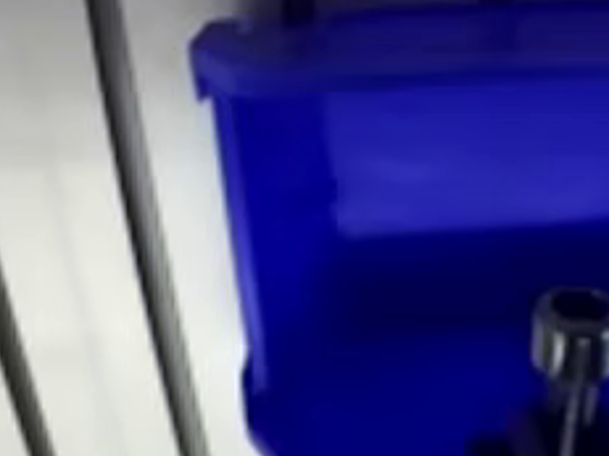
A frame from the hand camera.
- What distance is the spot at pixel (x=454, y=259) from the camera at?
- 27.4 cm
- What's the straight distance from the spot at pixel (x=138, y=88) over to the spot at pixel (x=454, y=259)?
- 9.7 cm
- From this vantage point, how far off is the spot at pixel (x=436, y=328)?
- 27.1 cm
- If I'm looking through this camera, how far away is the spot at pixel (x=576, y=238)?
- 27.0 cm
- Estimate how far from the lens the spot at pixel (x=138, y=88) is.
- 26.3 cm
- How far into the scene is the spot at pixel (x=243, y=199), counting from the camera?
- 23.8 cm
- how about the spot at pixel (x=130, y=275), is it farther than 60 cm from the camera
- No
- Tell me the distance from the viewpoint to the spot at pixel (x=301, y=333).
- 26.3 cm
